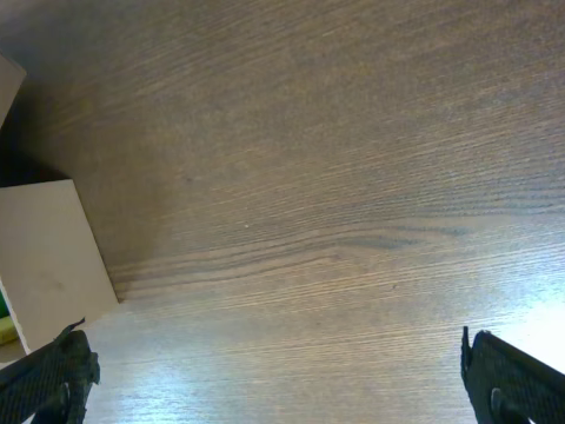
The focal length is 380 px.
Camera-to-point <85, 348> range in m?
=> About 0.092 metres from the camera.
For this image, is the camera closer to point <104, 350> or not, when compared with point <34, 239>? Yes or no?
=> no
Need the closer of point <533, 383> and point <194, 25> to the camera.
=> Looks like point <533, 383>.
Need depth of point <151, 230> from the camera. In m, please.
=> Roughly 0.358 metres from the viewpoint.
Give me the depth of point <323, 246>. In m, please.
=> I'd estimate 0.316 metres.
